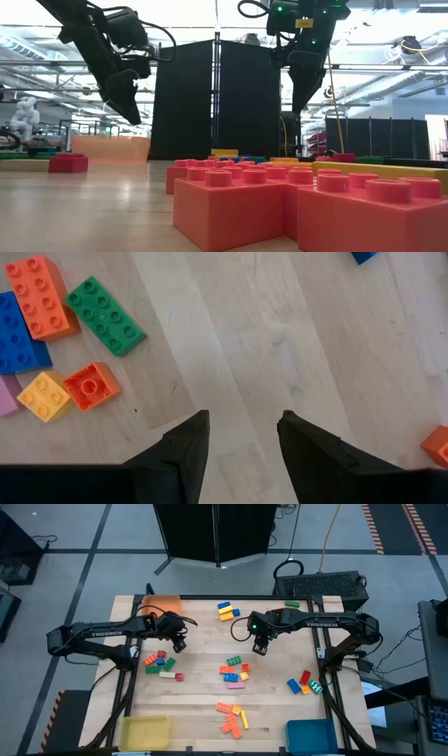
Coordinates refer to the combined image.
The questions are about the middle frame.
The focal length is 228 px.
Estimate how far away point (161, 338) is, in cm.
21.5
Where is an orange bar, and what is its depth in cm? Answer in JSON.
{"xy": [37, 298], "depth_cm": 18.7}
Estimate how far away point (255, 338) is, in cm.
22.2
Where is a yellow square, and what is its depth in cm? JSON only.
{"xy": [44, 395], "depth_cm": 19.1}
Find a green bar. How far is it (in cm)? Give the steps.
Position in the image: (105, 316)
Endpoints: (91, 329), (119, 305)
Size in pixels = √((119 - 91)² + (329 - 305)²) = 37 px
True size ≈ 3.2 cm
Depth = focal length · true size / size in pixels = 228 · 3.2 / 37 = 19.7 cm
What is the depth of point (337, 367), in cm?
22.9
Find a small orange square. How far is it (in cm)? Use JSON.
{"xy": [90, 385], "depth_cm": 19.4}
